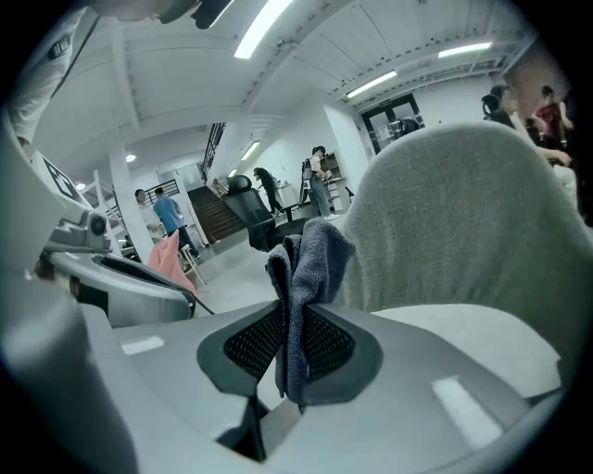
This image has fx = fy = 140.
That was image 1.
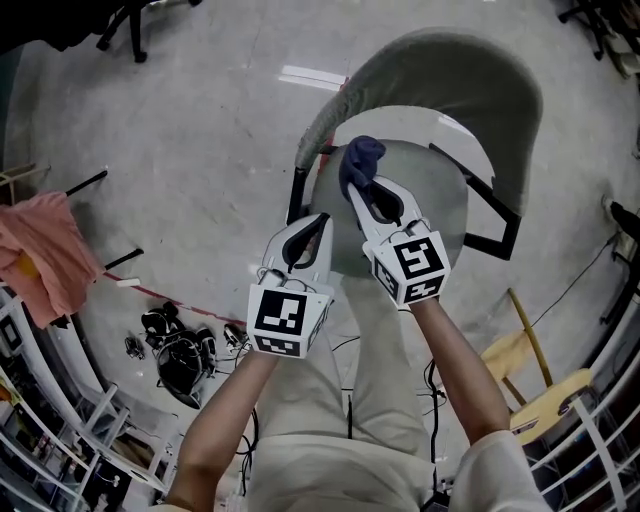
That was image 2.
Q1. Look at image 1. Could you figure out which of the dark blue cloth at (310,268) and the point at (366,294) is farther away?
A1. the point at (366,294)

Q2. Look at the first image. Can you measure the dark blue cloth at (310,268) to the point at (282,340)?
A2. 5.9 cm

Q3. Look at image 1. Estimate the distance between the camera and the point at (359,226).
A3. 19.6 cm

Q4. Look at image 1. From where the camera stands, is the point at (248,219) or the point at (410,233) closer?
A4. the point at (410,233)

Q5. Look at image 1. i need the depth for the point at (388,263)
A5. 19.0 cm

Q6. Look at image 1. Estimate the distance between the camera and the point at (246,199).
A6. 145.2 cm

